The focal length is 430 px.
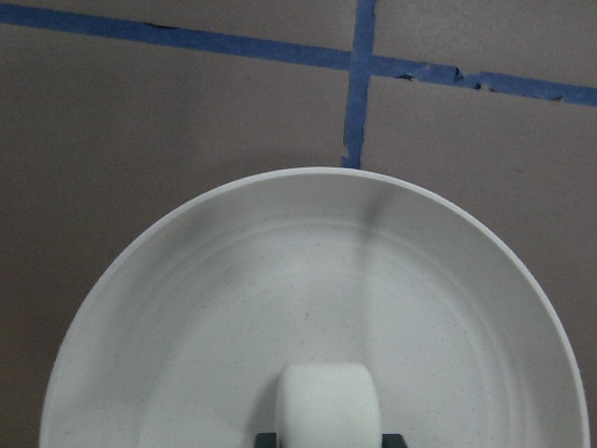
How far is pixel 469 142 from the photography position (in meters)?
0.205

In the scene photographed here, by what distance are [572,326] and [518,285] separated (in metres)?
0.048

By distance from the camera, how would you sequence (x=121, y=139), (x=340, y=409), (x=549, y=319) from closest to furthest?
1. (x=340, y=409)
2. (x=549, y=319)
3. (x=121, y=139)

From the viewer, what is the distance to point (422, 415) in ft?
0.598

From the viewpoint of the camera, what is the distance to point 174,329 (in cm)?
17.7

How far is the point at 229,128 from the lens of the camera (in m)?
0.198

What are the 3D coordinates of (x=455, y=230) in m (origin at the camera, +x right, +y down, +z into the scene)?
(0.063, 0.001, 0.176)

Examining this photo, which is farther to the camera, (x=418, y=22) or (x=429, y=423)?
(x=418, y=22)

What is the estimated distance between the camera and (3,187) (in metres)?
0.187

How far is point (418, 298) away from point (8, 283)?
17.4cm

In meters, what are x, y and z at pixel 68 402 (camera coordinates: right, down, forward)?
(-0.084, 0.064, 0.158)

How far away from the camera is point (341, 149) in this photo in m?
0.200

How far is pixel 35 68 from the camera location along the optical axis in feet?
0.639

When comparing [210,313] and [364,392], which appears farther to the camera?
[210,313]

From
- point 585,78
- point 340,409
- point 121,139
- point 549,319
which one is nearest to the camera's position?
point 340,409

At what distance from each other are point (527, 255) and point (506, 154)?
0.158ft

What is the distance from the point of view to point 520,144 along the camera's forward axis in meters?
0.206

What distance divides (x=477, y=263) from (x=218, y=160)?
0.120 metres

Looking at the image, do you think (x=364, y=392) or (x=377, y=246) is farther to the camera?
(x=377, y=246)

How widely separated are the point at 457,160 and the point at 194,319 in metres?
0.138

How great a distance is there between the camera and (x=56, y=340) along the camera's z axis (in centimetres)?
18.0

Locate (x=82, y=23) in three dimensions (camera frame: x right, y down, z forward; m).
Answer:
(-0.100, -0.094, 0.199)
